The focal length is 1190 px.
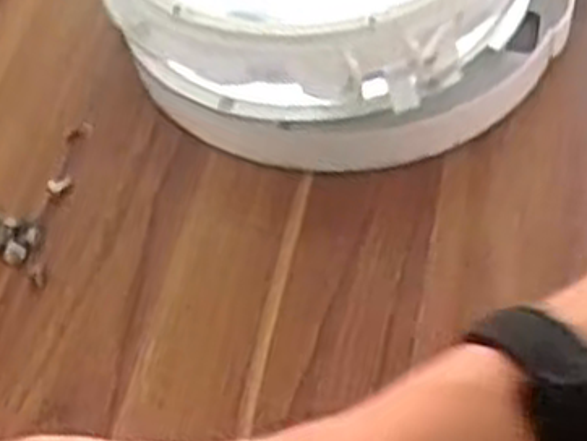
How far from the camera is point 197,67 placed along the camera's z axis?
0.519m

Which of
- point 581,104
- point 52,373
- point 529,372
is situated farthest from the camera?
point 581,104

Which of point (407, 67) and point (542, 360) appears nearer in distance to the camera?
point (542, 360)

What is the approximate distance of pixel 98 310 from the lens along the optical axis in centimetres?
48.3

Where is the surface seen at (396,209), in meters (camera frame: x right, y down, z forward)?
(0.044, -0.004, 0.505)

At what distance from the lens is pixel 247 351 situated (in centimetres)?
47.1

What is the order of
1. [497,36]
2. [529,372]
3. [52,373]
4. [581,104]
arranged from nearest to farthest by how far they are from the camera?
[529,372] < [52,373] < [497,36] < [581,104]

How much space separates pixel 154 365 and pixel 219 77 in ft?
0.419

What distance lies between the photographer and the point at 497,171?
20.55 inches

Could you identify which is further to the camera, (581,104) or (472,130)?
(581,104)

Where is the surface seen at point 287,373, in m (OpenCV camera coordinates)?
(-0.002, 0.059, 0.467)

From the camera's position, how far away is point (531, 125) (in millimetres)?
539

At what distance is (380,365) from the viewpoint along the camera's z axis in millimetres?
468

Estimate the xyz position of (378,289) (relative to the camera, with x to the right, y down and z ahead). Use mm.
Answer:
(34, 28, 482)

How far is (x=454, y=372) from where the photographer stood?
343 mm

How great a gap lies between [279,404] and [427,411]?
0.144m

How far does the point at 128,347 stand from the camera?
47.7 centimetres

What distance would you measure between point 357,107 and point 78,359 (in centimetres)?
15.1

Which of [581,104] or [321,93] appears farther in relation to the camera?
[581,104]

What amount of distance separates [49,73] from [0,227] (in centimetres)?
10.0

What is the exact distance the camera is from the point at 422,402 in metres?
0.328

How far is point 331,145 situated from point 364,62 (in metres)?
0.040

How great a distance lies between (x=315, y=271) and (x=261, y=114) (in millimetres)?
71
